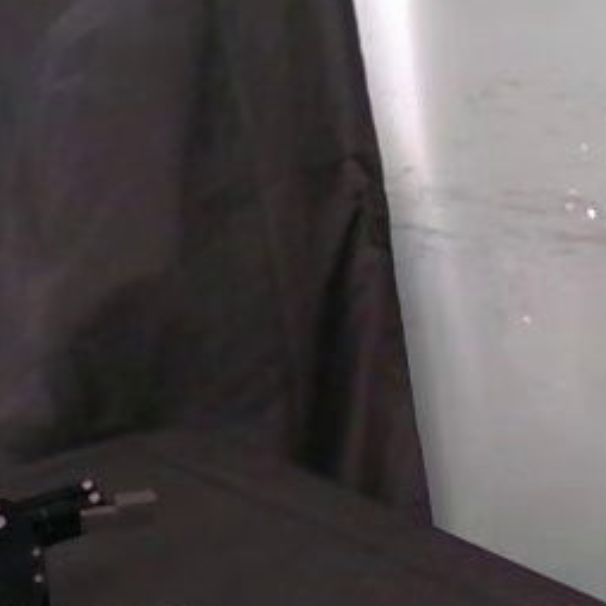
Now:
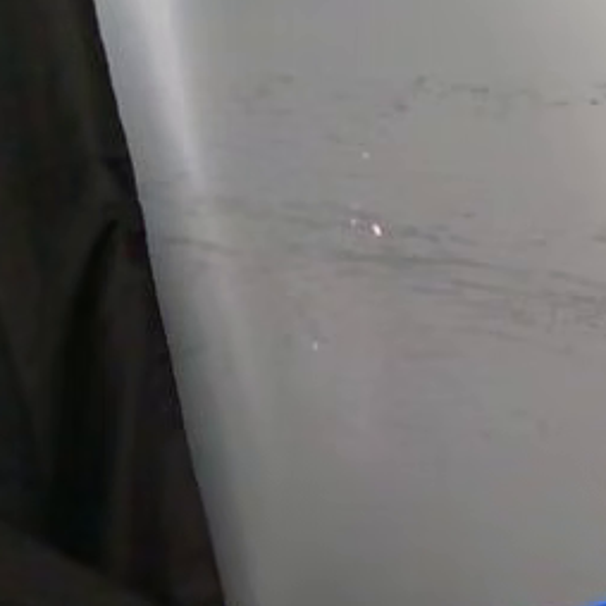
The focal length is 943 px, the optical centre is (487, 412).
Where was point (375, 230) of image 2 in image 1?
[590, 213]
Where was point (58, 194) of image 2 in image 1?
[315, 185]
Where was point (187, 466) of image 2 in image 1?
[409, 425]
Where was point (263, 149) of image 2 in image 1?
[488, 144]
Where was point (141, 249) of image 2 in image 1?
[378, 233]
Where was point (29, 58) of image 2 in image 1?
[299, 70]
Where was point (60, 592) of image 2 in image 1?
[344, 510]
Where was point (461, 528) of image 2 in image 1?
out of view
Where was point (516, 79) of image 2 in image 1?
out of view
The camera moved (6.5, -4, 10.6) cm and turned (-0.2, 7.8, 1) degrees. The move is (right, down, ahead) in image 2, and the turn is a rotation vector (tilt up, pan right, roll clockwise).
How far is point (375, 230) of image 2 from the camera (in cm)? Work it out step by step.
Match in image 1: (590, 213)
Lens distortion: small
Corrected for the turn = (590, 213) rotated by (0.2, -7.8, -1) degrees = (458, 210)
Disparity in x = 458 - 375 = 83 px
Pixels from centre = 458 - 487 = -29 px
Depth = (focal length * move right - pixels from centre * move ahead) / disparity = (943 * 6.5 - (-29) * 10.6) / 83 = (6129.5 - (-307.4)) / 83 = 6436.9 / 83 = 77.6 cm
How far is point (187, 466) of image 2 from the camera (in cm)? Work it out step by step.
Match in image 1: (409, 425)
Lens distortion: small
Corrected for the turn = (409, 425) rotated by (0.2, -7.8, -1) degrees = (278, 424)
Disparity in x = 278 - 187 = 91 px
Pixels from centre = 278 - 487 = -209 px
Depth = (focal length * move right - pixels from centre * move ahead) / disparity = (943 * 6.5 - (-209) * 10.6) / 91 = (6129.5 - (-2215.4)) / 91 = 8344.9 / 91 = 91.7 cm
